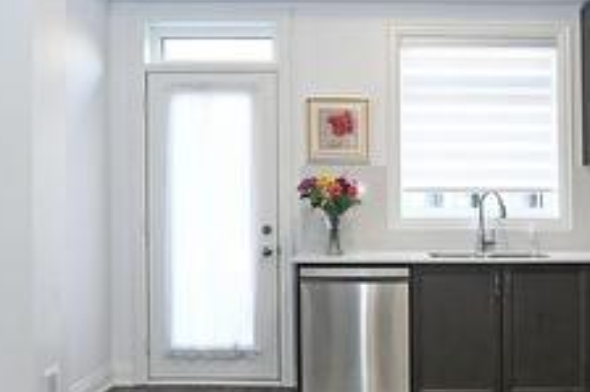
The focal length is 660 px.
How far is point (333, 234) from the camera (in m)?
4.289
